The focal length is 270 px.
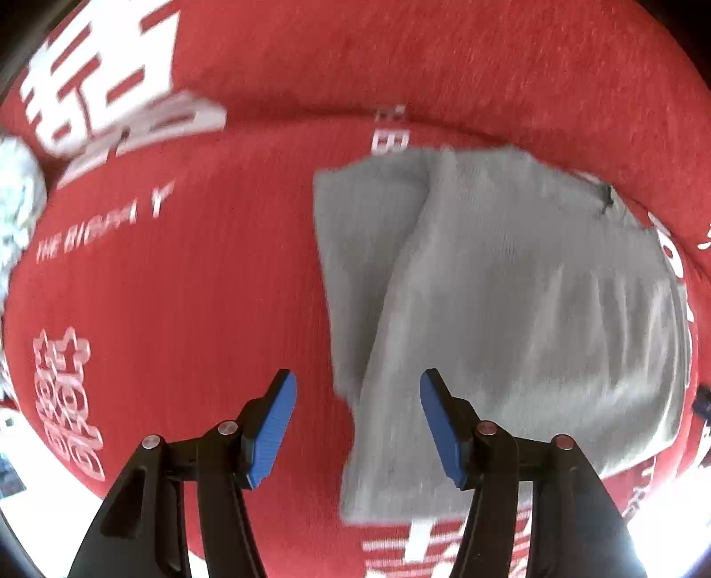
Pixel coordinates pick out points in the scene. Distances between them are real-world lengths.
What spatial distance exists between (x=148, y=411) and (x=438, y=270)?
23.3 centimetres

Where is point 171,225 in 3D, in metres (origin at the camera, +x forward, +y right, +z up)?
(0.176, -0.146, 0.059)

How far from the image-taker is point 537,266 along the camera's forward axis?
0.168 m

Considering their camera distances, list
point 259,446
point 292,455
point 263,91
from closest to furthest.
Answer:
1. point 259,446
2. point 292,455
3. point 263,91

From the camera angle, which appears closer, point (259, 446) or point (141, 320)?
point (259, 446)

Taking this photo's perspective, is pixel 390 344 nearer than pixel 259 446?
No

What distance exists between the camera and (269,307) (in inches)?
6.49

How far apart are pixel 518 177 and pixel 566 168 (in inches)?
4.70

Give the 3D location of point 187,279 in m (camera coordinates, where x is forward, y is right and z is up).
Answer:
(0.169, -0.120, 0.015)

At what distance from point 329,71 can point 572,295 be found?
0.272 meters

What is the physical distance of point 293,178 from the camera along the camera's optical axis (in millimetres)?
185

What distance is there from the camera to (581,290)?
166 mm

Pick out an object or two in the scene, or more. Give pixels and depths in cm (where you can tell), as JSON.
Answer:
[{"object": "red cloth", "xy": [200, 289], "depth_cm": 16.8}, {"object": "small grey garment", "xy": [511, 311], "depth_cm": 16.3}, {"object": "pale crumpled cloth", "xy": [18, 209]}]

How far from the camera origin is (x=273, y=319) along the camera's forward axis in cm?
16.3

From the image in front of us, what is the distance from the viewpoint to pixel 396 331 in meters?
0.156

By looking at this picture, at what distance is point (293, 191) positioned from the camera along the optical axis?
0.596 ft

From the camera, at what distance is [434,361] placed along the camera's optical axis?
157mm

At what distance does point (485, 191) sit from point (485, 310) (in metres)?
0.091
